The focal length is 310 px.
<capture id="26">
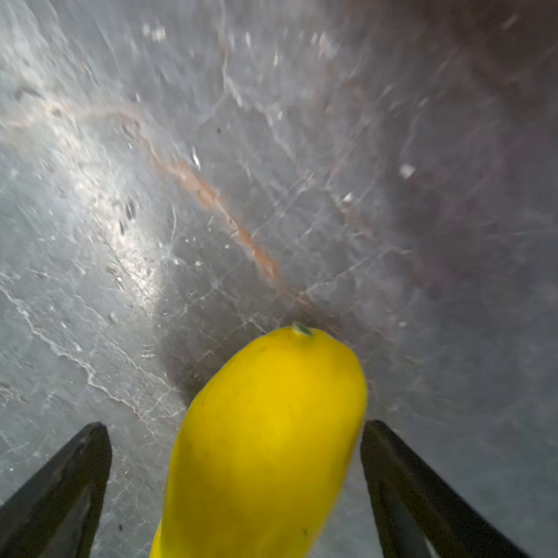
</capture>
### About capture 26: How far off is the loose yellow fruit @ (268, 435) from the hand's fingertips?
The loose yellow fruit @ (268, 435) is 1.7 cm away.

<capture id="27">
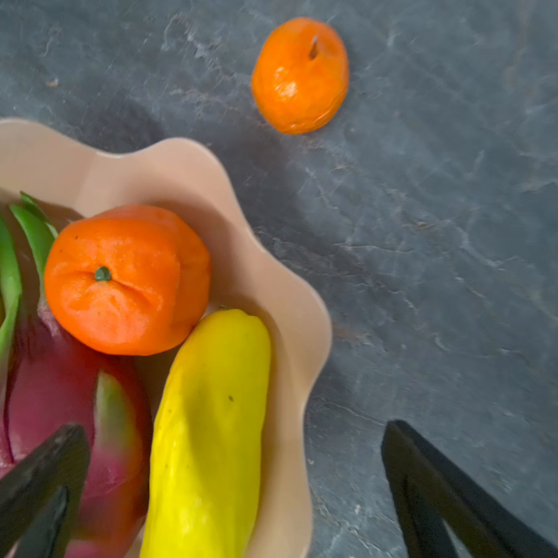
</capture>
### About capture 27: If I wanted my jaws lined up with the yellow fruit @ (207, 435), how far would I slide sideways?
Roughly 1.0 cm to the left.

